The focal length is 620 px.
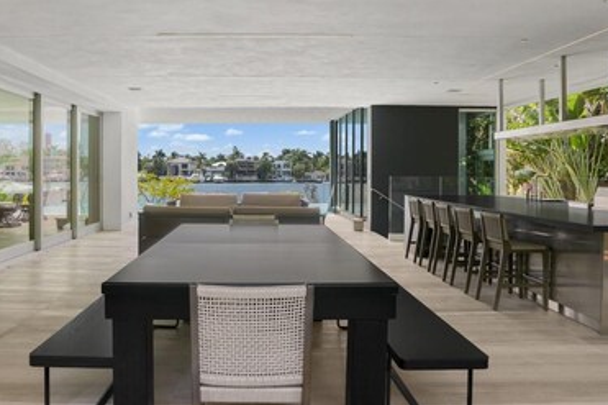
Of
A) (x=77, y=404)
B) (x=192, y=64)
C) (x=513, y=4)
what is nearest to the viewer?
(x=77, y=404)

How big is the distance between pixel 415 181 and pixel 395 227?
0.97 meters

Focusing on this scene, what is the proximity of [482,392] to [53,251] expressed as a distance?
23.7ft

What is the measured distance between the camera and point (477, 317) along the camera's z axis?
5.63 metres

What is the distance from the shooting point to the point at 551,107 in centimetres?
1330

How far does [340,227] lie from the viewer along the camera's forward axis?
1359 cm

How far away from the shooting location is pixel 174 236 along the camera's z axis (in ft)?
13.7

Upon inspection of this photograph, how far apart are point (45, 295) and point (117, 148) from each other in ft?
22.0

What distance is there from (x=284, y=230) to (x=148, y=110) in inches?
423

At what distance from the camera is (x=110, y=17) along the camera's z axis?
527cm

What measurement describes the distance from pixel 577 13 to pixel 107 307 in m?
4.82

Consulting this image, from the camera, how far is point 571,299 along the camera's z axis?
18.3 ft

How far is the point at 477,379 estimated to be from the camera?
3.99m

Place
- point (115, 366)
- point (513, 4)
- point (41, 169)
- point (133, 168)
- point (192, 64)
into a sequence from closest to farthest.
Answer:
1. point (115, 366)
2. point (513, 4)
3. point (192, 64)
4. point (41, 169)
5. point (133, 168)

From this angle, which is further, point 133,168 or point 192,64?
point 133,168

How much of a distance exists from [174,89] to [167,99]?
165cm

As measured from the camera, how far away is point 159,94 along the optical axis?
10.7 metres

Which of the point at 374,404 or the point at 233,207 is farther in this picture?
the point at 233,207

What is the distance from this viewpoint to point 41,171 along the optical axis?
29.8 ft

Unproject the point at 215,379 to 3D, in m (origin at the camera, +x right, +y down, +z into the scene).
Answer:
(-0.34, 0.67, 2.36)

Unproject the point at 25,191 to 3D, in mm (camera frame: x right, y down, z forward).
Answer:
(-4049, -166, 8675)

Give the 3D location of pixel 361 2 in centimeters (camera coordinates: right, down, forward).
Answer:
(46, -163, 496)

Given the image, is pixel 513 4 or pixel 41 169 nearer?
pixel 513 4
